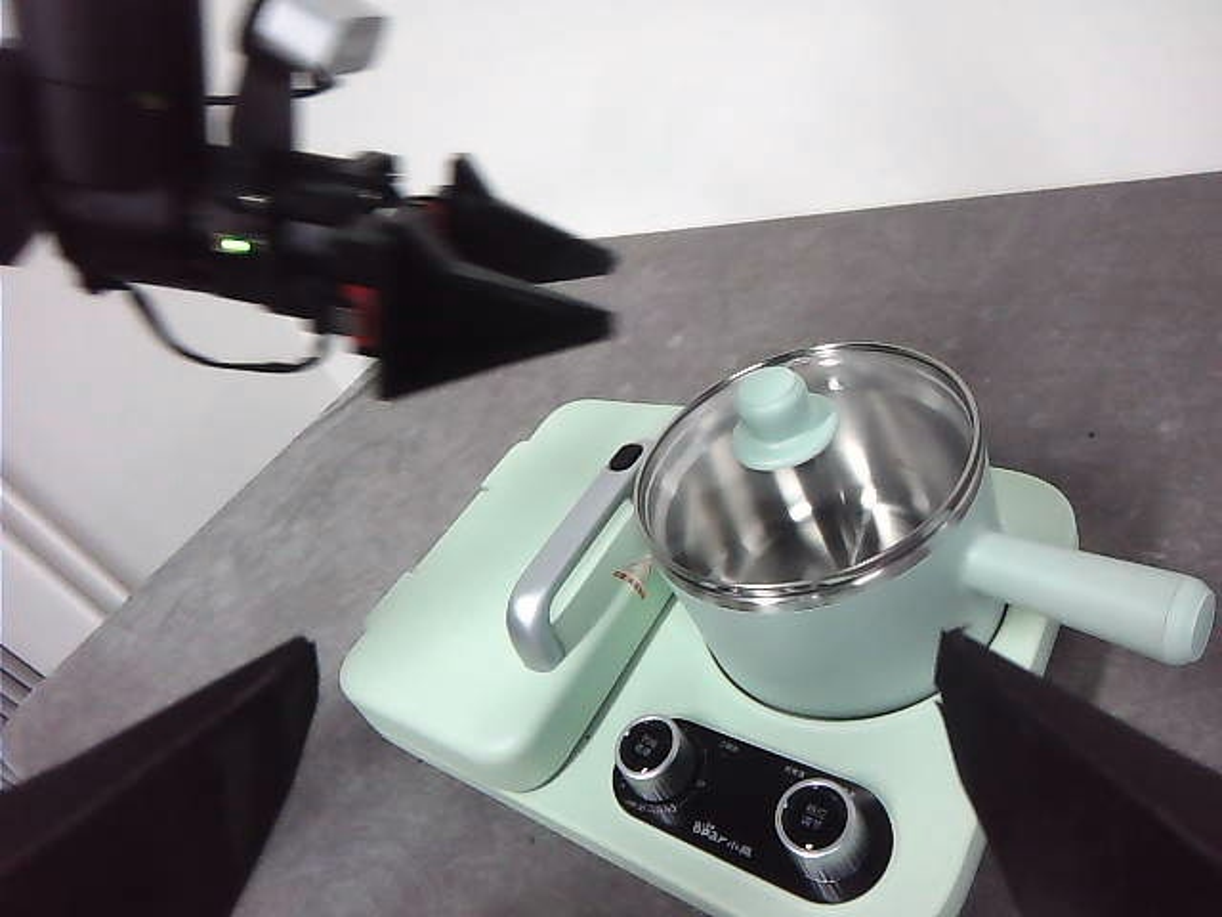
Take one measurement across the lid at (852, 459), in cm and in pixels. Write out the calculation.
True span ≈ 15.4 cm
Edge pixels: (642, 521), (977, 423)
Span in the image = √((977 − 642)² + (521 − 423)²) = 349 px
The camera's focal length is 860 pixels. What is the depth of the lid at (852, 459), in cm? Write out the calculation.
Depth = focal length × true span / span in the image = 860 × 15.4 / 349 = 37.9 cm
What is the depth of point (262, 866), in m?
0.536
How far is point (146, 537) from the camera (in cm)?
145.1
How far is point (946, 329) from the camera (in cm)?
63.9
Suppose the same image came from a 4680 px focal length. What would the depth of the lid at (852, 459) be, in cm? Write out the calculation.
Depth = focal length × true span / span in the image = 4680 × 15.4 / 349 = 206.5 cm
